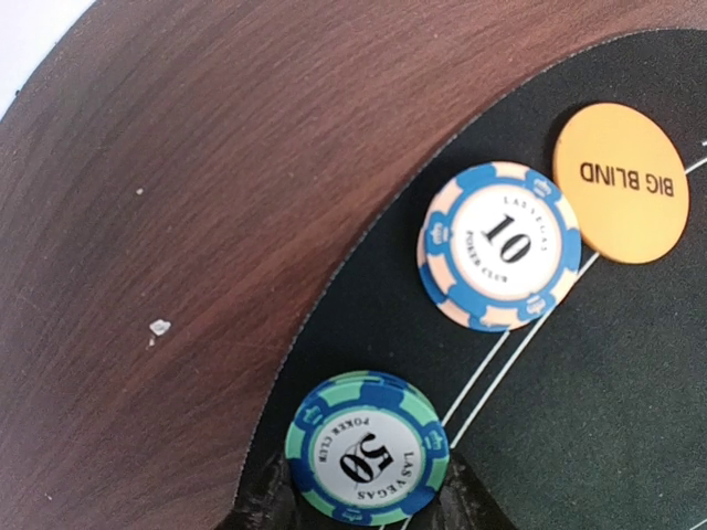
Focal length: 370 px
I'm trying to tell which is farther from the camera, the spot at pixel <275, 126> or the spot at pixel <298, 476>.
spot at pixel <275, 126>
how far away is the spot at pixel <94, 396> from the camera in this shot
[centimetres] Just the number.
11.2
Estimate the camera's range to the spot at pixel <559, 96>. [centimetres] Just the number.
9.3
Relative to the camera, is the spot at pixel <132, 242> farther off than the spot at pixel <601, 330>? Return a boolean.
True
So how far is the spot at pixel <275, 126> from the spot at pixel <94, 396>? [centimetres] Just the number.
12.0
